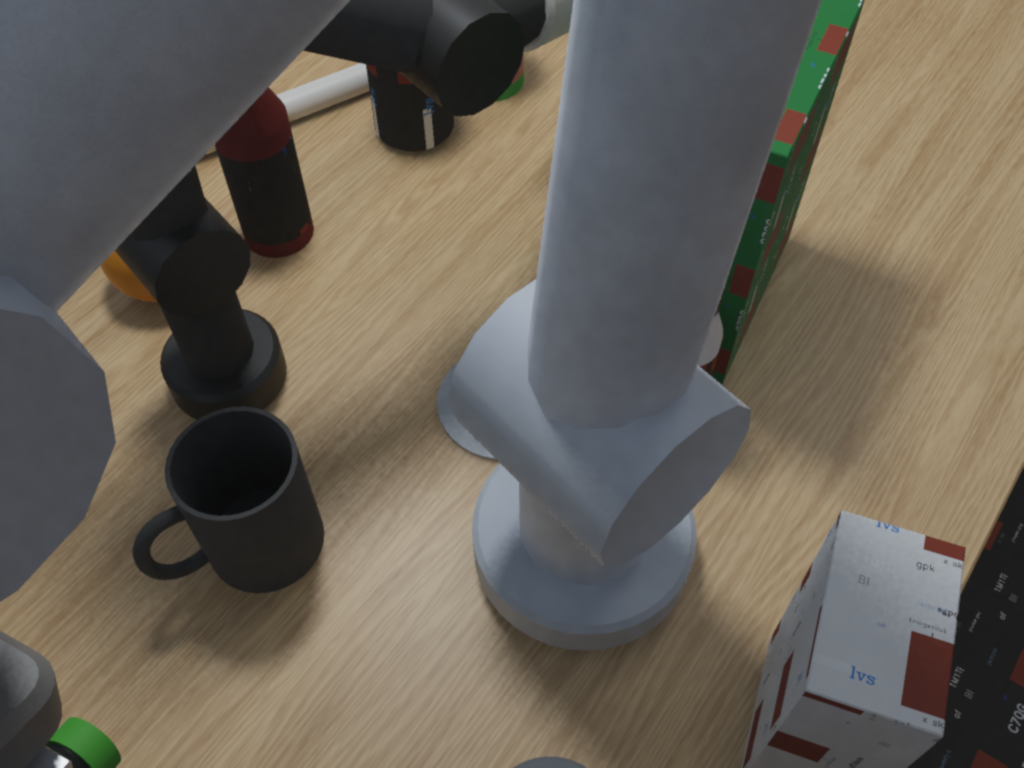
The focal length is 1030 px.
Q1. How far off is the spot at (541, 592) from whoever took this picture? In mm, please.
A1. ~627 millimeters

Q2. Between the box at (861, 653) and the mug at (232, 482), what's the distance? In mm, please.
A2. ~409 millimeters

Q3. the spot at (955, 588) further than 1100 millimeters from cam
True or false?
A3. false

